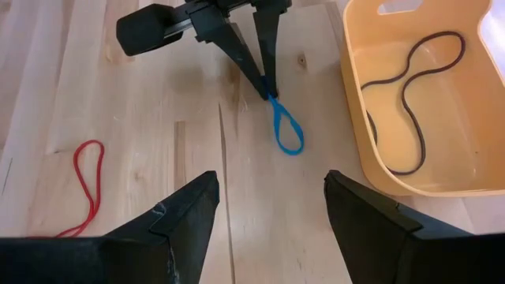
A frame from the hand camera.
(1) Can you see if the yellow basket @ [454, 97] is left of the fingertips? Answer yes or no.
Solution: no
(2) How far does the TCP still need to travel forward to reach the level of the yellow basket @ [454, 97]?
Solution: about 10.9 centimeters
